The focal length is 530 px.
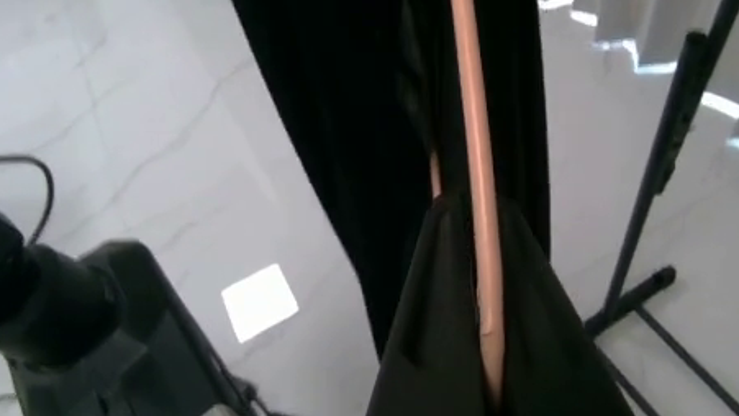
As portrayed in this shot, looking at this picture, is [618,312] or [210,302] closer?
[618,312]

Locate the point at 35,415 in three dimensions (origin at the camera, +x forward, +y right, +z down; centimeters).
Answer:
(45.1, -26.8, 16.8)

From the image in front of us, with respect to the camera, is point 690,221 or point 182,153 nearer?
point 690,221

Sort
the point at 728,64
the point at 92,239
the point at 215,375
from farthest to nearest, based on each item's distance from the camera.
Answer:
the point at 92,239
the point at 728,64
the point at 215,375

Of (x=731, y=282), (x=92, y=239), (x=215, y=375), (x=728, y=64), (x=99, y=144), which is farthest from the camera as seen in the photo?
(x=99, y=144)

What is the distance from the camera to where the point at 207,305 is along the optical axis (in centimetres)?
133.2

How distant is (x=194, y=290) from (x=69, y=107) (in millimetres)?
959

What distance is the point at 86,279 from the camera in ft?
1.500

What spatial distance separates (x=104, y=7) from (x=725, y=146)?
229.0 cm

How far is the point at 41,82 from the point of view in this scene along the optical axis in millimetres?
2019

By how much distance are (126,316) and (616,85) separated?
1.457m

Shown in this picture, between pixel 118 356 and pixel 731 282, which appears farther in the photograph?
pixel 731 282

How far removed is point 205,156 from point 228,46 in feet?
1.656

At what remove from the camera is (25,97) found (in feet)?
6.502

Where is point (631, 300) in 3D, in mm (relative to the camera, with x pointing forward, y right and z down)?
(1108, 576, 204)

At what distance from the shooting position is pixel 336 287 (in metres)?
1.300

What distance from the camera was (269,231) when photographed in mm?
1435

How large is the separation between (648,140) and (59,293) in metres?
1.381

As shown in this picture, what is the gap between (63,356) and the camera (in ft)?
1.469

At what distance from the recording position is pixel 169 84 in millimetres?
1872

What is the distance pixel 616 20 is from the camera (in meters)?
1.520

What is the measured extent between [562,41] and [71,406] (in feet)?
5.346

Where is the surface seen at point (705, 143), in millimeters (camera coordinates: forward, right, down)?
(1315, 887, -172)
